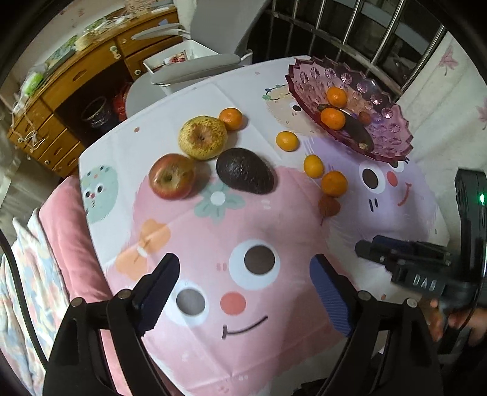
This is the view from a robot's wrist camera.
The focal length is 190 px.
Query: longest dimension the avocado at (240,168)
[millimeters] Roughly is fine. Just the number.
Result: 77
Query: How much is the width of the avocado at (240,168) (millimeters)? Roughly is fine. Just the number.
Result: 52
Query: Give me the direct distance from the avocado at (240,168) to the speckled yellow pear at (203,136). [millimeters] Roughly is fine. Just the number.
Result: 73
